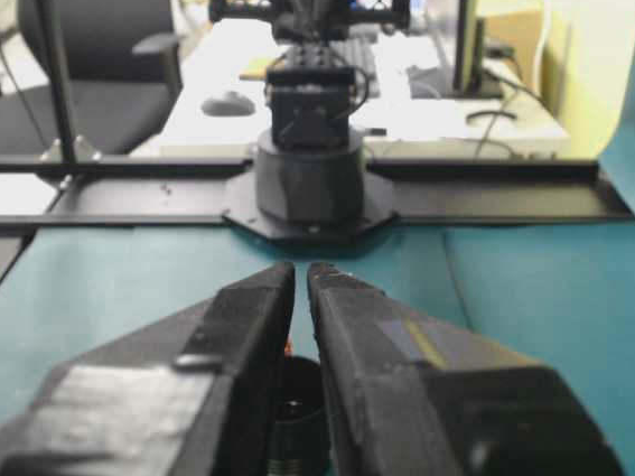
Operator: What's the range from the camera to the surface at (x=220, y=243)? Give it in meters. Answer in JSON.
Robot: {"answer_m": 0.806}
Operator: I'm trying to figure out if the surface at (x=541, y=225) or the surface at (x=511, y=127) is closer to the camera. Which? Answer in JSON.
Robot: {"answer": "surface at (x=541, y=225)"}
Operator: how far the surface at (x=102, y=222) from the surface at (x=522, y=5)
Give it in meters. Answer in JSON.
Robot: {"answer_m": 1.605}
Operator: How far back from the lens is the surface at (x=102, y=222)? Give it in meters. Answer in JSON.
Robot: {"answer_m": 0.847}
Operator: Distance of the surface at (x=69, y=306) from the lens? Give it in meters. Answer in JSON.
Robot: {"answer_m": 0.685}
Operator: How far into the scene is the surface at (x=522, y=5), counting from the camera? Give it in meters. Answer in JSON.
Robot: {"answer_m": 2.039}
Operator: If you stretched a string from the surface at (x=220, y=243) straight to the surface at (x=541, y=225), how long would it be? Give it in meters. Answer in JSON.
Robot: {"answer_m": 0.389}
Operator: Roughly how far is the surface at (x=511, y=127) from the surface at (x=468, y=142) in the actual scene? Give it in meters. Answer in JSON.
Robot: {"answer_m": 0.116}
